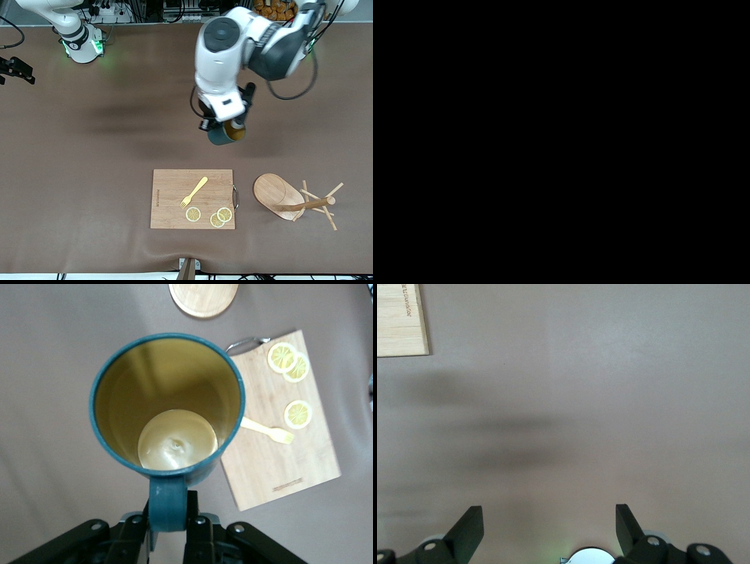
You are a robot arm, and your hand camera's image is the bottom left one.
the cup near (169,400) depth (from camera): 7.7 inches
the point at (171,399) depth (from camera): 7.6 inches
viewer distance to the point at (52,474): 19.5 inches
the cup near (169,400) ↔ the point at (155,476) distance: 3.6 inches
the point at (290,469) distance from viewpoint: 19.6 inches
